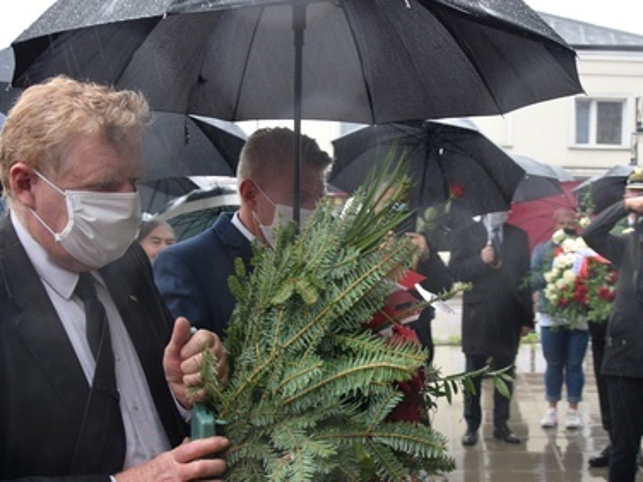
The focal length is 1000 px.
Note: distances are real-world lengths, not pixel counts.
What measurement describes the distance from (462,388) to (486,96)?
5.57ft

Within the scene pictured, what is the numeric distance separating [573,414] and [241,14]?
676cm

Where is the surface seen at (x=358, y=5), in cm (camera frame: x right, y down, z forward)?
(12, -76, 331)

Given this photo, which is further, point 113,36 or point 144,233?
point 144,233

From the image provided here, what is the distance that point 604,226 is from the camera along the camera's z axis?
595 centimetres

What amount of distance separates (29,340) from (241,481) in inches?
19.7

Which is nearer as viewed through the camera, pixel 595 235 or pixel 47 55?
pixel 47 55

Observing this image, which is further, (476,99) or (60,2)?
(476,99)

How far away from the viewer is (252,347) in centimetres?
200

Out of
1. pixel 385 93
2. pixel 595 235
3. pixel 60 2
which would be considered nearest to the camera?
pixel 60 2

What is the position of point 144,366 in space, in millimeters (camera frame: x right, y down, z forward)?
(-389, 278, 2225)

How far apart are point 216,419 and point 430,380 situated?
19.3 inches

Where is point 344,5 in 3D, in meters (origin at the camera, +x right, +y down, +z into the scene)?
(0.08, -0.75, 3.28)

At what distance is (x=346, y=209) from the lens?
7.08 ft

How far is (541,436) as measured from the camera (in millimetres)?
8809

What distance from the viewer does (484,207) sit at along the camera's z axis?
270 inches

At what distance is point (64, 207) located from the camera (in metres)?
2.07

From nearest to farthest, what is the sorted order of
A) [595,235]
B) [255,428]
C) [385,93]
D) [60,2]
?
[255,428] → [60,2] → [385,93] → [595,235]

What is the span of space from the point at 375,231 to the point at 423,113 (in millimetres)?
1691

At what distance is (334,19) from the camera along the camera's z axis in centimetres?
354

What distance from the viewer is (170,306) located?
2.99m

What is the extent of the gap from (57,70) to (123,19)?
739 mm

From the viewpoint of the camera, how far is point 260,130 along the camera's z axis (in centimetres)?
317
